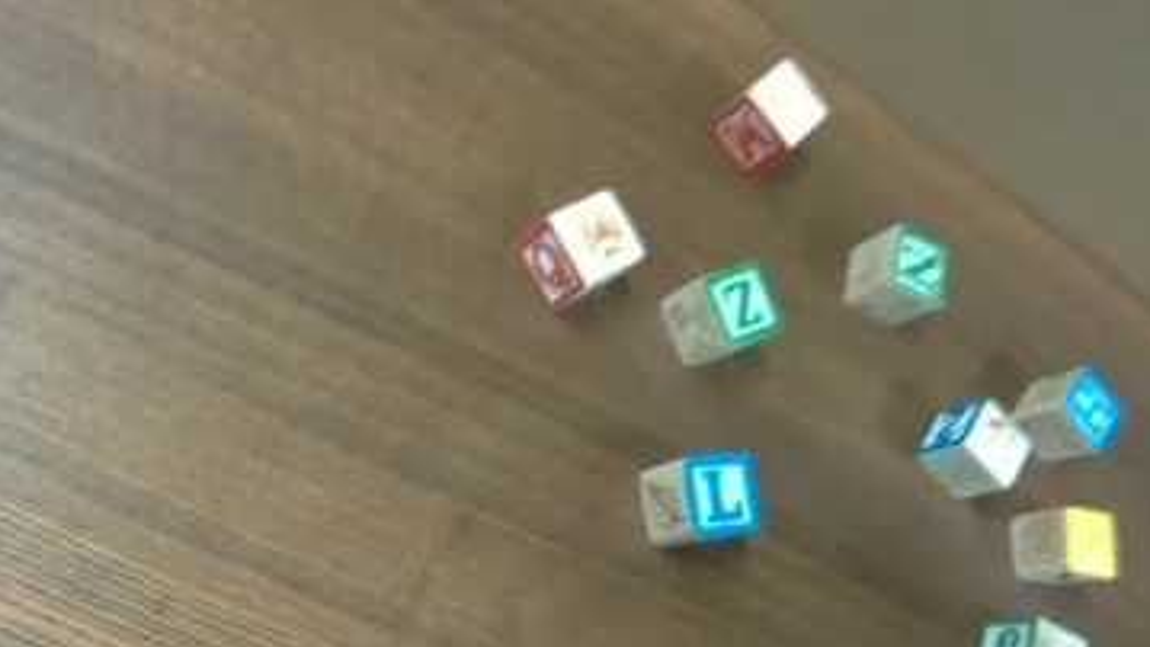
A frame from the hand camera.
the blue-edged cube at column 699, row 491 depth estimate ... 0.382 m.
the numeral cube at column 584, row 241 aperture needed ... 0.042 m.
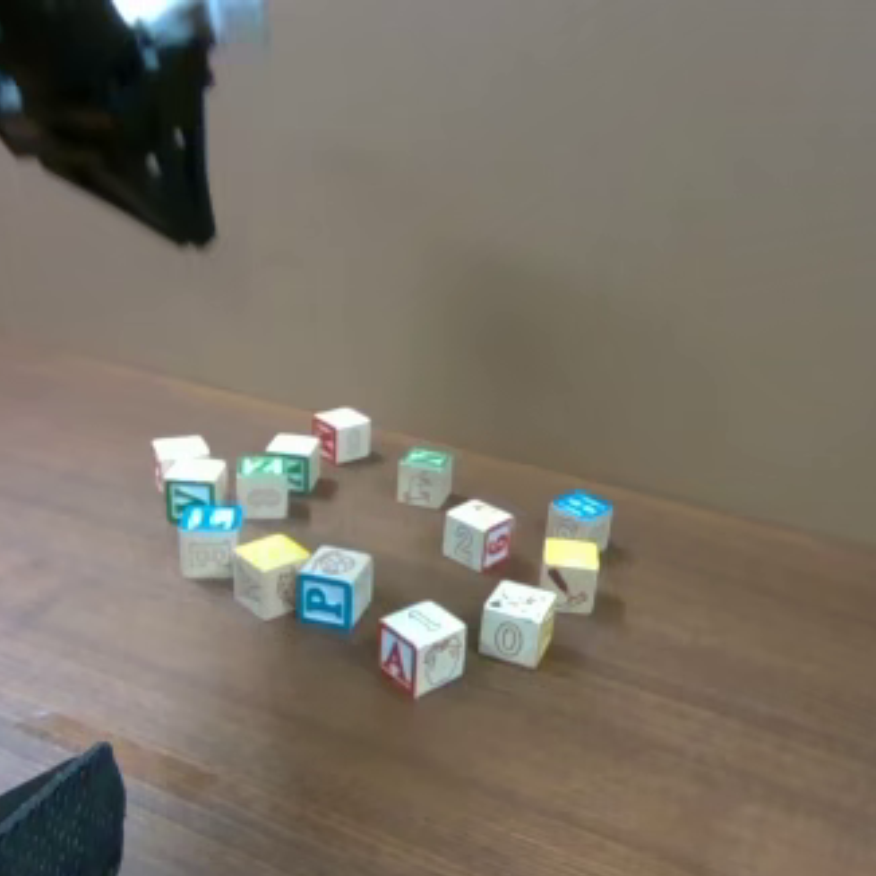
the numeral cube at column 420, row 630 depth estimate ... 0.401 m.
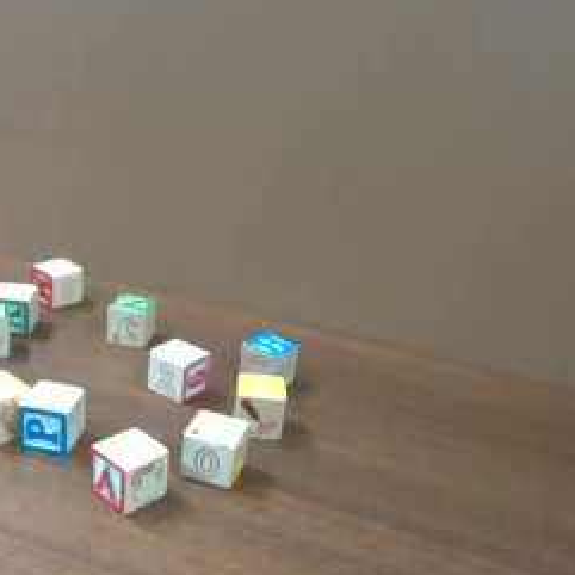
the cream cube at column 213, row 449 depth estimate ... 0.424 m.
